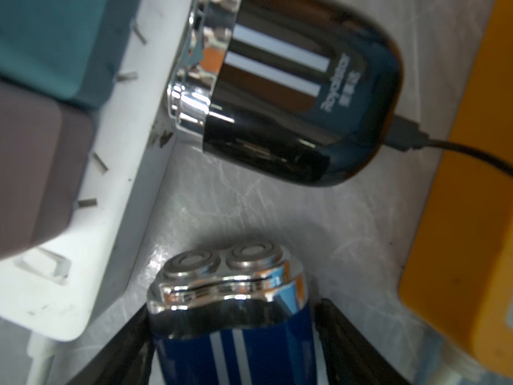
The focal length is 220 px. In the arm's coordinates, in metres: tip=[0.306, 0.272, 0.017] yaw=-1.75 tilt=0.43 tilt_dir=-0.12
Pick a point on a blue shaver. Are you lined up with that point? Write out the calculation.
Blue shaver: pixel (236, 350)
Spot straight below the gripper: (239, 311)
Offset right in the image ≈ -0.001 m
Offset up in the image ≈ 0.003 m
Image right, in the arm's axes = (cos(yaw), sin(yaw)) = (cos(-1.75), sin(-1.75)) = (-0.178, -0.984)
Image up, in the arm's axes = (-sin(yaw), cos(yaw)) = (0.984, -0.178)
Move = offset right × image right + offset up × image up = -0.001 × (-0.178, -0.984) + 0.003 × (0.984, -0.178) = (0.003, 0.000) m
Target = tip + move = (0.306, 0.272) + (0.003, 0.000) = (0.309, 0.272) m
Distance to move = √(0.003² + 0.000²) = 0.003 m
Lined up (within 0.02 m)? 0.003 < 0.02, so yes
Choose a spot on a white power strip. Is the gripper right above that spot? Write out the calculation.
White power strip: pixel (122, 159)
Spot straight below the gripper: (239, 311)
Offset right in the image ≈ -0.039 m
Offset up in the image ≈ 0.059 m
Image right, in the arm's axes = (cos(yaw), sin(yaw)) = (cos(-1.75), sin(-1.75)) = (-0.178, -0.984)
Image up, in the arm's axes = (-sin(yaw), cos(yaw)) = (0.984, -0.178)
Move = offset right × image right + offset up × image up = -0.039 × (-0.178, -0.984) + 0.059 × (0.984, -0.178) = (0.065, 0.028) m
Target = tip + move = (0.306, 0.272) + (0.065, 0.028) = (0.371, 0.300) m
Distance to move = √(0.065² + 0.028²) = 0.071 m
Lined up (within 0.02 m)? 0.071 ≥ 0.02, so no
